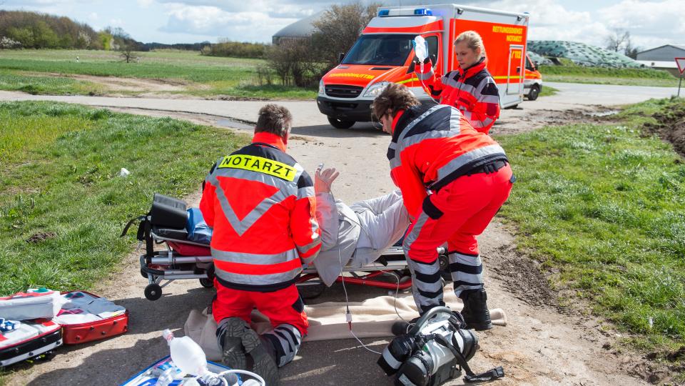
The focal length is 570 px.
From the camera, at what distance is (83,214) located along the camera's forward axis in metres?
7.11

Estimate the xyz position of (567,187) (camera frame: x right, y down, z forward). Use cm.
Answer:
(327, -8, 829)

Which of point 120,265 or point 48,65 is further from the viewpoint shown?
point 48,65

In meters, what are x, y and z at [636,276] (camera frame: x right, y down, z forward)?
(2.77, 0.79, 5.36)

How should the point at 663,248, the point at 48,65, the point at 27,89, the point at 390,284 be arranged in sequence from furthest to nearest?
the point at 48,65 → the point at 27,89 → the point at 663,248 → the point at 390,284

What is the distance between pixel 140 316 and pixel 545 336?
324 cm

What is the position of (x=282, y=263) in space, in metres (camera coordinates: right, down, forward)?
(-0.41, 0.48, 3.88)

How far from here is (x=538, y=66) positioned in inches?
1869

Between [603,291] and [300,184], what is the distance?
3.07m

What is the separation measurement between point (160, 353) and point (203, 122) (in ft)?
36.2

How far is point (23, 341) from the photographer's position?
12.2 ft

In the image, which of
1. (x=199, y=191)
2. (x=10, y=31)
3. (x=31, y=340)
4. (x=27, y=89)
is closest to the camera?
(x=31, y=340)

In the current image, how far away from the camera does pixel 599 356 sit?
420cm

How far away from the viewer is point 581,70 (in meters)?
48.2

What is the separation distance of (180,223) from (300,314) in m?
1.27

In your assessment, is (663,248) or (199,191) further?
(199,191)

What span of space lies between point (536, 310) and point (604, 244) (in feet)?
5.55

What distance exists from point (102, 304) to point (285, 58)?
22599 mm

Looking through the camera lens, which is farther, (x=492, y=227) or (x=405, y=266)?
(x=492, y=227)

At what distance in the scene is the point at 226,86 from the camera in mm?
28031

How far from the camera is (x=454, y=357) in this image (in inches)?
142

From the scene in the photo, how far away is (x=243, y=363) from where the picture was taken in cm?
357

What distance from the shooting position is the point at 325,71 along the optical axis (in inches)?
1028
